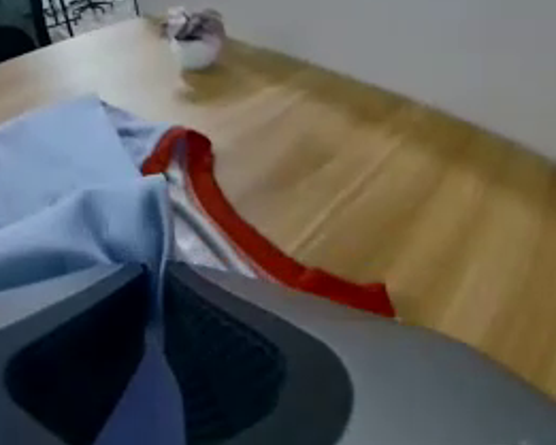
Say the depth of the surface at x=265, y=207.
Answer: It's about 222 millimeters away.
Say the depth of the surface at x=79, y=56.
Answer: It's about 407 millimeters away.
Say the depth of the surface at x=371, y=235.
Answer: It's about 212 millimeters away.
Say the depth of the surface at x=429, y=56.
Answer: It's about 275 millimeters away.
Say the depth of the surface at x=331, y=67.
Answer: It's about 354 millimeters away.
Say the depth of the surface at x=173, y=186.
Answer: It's about 218 millimeters away.
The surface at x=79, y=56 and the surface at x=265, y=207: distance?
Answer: Estimated: 438 millimeters.
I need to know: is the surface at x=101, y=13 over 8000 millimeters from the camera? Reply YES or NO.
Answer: NO.
